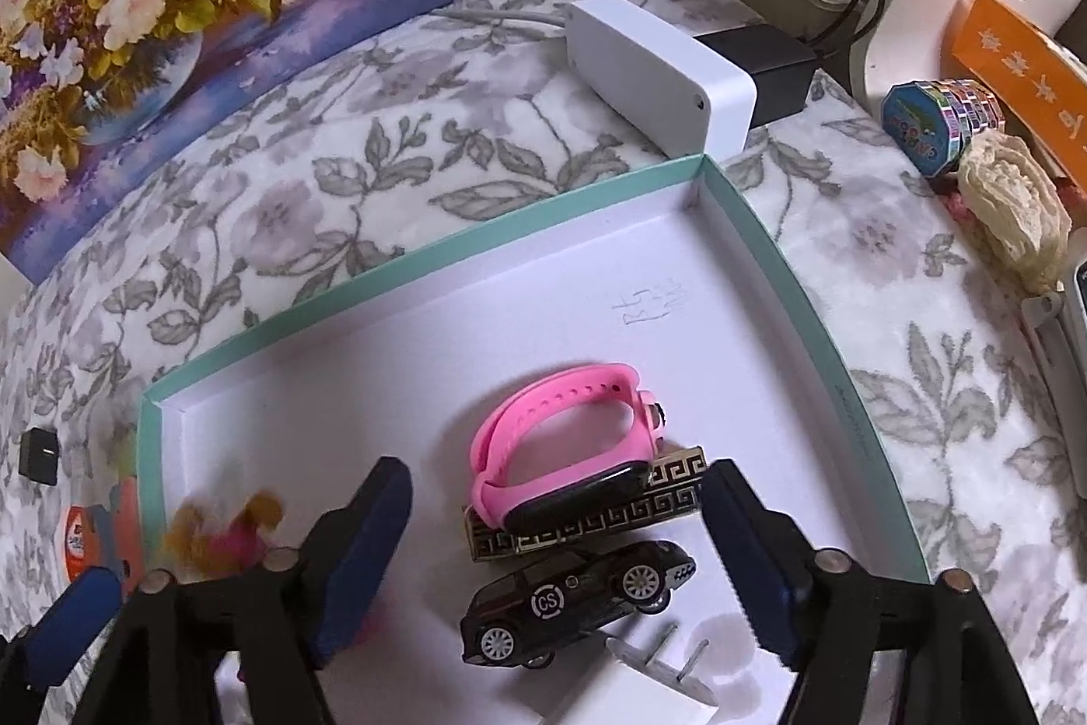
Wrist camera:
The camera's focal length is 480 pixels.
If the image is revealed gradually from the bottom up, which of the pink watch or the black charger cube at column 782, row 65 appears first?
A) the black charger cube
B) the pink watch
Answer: B) the pink watch
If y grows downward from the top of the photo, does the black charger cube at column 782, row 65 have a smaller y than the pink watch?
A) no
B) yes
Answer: B) yes
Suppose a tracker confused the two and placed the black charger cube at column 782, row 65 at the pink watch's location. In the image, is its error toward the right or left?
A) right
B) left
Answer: B) left
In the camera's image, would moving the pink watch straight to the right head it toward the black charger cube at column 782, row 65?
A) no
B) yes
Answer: B) yes
